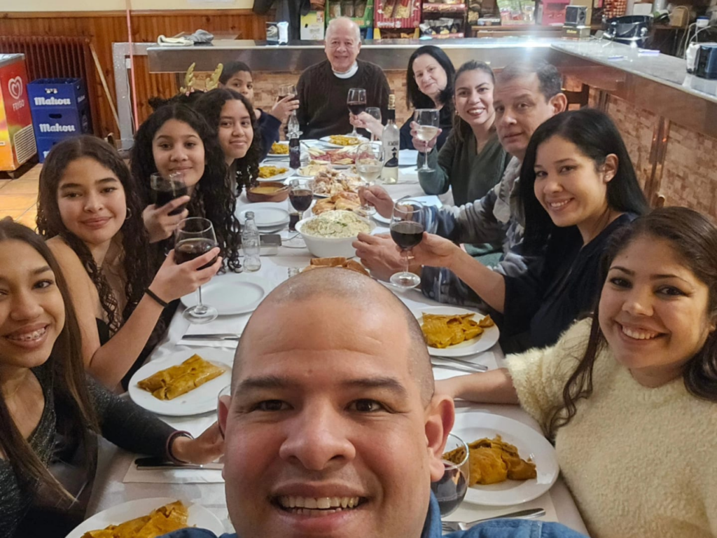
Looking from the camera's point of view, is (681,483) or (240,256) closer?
(681,483)

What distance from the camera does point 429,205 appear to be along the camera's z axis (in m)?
2.67

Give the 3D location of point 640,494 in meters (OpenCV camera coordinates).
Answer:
(0.48, 0.38, 1.09)

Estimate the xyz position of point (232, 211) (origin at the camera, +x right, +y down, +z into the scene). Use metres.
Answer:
(-0.47, -0.22, 2.40)

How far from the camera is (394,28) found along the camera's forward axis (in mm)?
5785

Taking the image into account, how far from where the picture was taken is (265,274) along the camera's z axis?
80.8 inches

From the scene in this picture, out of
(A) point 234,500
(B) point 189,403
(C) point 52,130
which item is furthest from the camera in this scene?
(C) point 52,130

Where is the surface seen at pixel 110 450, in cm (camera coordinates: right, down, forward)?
(-50, 37, 129)

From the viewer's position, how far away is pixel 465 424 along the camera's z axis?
130cm

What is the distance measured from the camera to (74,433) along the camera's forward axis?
1.26 metres

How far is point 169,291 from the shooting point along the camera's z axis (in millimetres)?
1567

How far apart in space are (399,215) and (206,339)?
64 centimetres

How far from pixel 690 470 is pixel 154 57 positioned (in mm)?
4186

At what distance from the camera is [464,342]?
63.1 inches

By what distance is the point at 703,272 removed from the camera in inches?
42.4

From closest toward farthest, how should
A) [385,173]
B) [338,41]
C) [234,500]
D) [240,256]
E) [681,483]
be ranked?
1. [234,500]
2. [681,483]
3. [240,256]
4. [385,173]
5. [338,41]

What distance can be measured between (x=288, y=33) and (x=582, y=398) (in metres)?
5.20

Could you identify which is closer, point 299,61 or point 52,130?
point 299,61

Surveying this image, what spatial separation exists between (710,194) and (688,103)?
17.3 inches

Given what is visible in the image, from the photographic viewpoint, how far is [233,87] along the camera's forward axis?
3.57 meters

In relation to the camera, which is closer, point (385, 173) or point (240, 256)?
point (240, 256)

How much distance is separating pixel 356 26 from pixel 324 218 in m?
2.43

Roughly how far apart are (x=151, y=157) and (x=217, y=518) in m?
1.56
